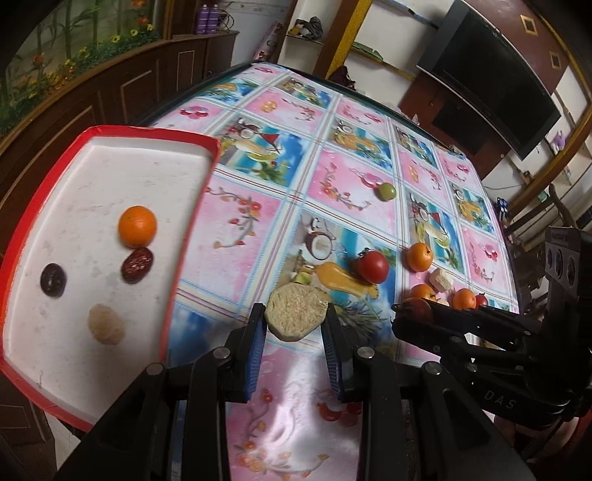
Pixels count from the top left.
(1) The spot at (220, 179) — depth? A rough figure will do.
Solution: Roughly 0.24 m.
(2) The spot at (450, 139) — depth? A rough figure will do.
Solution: Roughly 1.32 m.
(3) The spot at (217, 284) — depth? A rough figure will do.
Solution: Roughly 0.18 m.
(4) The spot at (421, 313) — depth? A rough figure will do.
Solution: Roughly 0.14 m.
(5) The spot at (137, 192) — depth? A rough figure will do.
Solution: Roughly 0.19 m.
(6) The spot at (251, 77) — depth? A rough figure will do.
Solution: Roughly 0.39 m.
